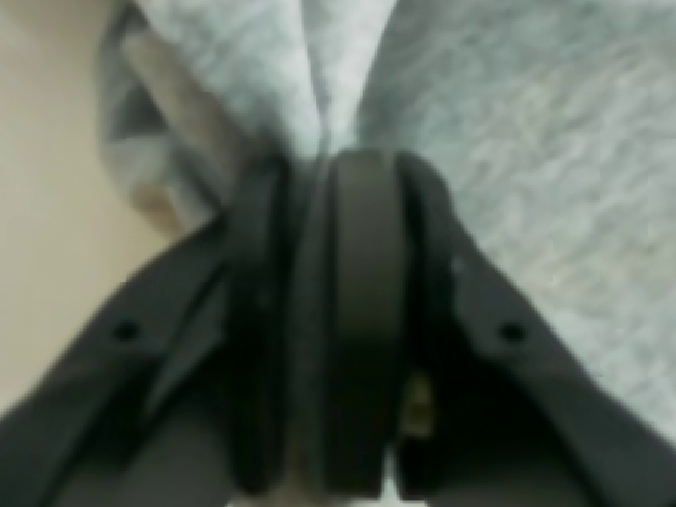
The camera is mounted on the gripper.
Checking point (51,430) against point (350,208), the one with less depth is point (51,430).
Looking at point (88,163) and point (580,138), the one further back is point (88,163).
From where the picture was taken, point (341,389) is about 0.092 m away.
